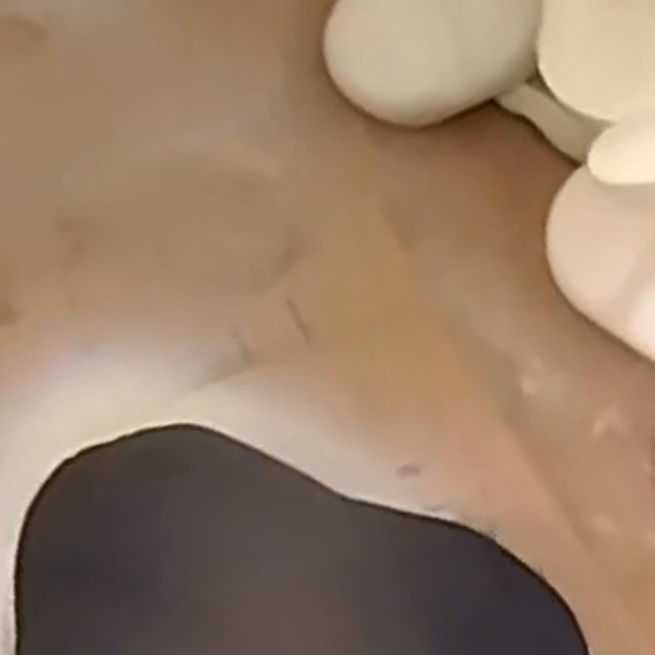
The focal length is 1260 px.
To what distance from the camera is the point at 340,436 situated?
85.1 cm

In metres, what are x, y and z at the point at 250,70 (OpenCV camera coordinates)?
(-0.064, -0.215, 1.065)

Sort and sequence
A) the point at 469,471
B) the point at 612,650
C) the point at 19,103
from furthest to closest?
1. the point at 19,103
2. the point at 469,471
3. the point at 612,650

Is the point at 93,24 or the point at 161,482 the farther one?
the point at 93,24

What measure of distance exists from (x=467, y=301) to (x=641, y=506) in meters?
0.20

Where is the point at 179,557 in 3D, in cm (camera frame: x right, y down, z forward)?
(-8.9, 13.9, 76.1)

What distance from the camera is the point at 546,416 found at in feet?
2.86

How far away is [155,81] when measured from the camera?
1.03 m

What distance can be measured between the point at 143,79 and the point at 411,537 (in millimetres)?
467

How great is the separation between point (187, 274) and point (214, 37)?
22.6 cm

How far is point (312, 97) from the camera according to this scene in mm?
1065

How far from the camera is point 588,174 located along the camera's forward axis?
87.7 cm

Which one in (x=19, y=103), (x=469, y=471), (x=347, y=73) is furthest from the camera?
(x=347, y=73)

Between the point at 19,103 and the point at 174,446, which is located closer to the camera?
the point at 174,446

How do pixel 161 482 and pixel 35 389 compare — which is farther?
pixel 35 389

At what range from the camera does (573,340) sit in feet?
3.00

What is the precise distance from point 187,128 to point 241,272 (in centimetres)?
14.7

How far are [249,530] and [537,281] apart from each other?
0.31 metres

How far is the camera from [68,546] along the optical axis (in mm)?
766

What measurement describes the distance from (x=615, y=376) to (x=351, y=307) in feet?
0.66

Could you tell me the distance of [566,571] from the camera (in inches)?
31.26

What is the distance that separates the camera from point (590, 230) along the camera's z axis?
894 millimetres

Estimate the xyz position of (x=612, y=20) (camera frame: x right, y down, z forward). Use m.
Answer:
(0.199, -0.214, 0.877)
